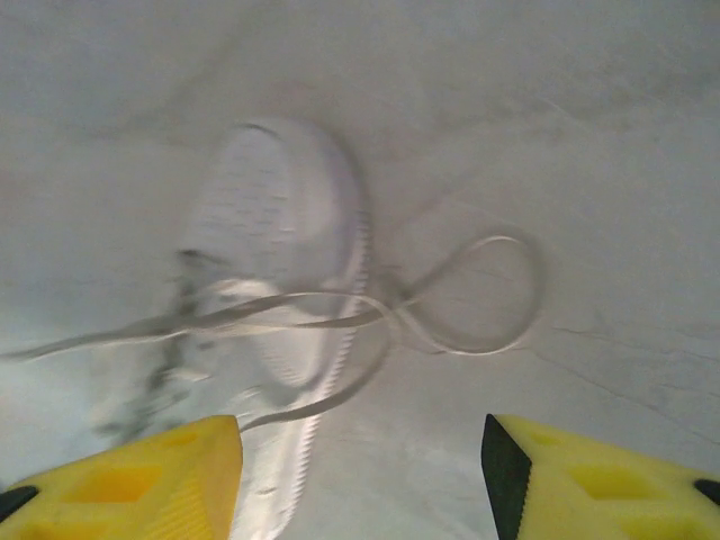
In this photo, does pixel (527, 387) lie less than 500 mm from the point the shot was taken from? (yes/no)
Yes.
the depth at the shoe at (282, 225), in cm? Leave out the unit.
22.5
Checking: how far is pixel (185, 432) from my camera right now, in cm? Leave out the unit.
8.2
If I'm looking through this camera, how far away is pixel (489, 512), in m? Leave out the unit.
0.238
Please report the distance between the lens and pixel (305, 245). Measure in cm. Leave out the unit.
23.1
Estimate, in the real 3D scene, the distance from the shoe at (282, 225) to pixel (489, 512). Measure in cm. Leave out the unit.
19.0
